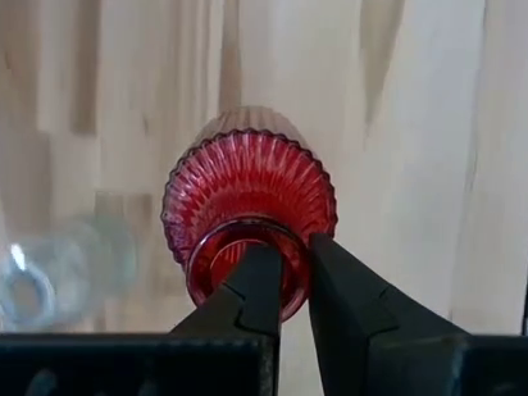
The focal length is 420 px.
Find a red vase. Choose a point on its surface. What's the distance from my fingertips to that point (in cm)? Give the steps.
Where the fingertips would meet: at (298, 253), depth ≈ 11.0 cm
Red vase: at (250, 190), depth ≈ 11.9 cm
Ahead = object depth − fingertip depth = 11.9 − 11.0 = 0.9 cm
Right of the fingertips ≈ -1.3 cm
Down from the fingertips ≈ -1.6 cm
Total distance = √(ahead² + right² + down²) = √(0.9² + (-1.3)² + (-1.6)²) = 2.2 cm
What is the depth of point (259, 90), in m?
0.293
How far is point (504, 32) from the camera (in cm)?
28.0
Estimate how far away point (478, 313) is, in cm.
30.0
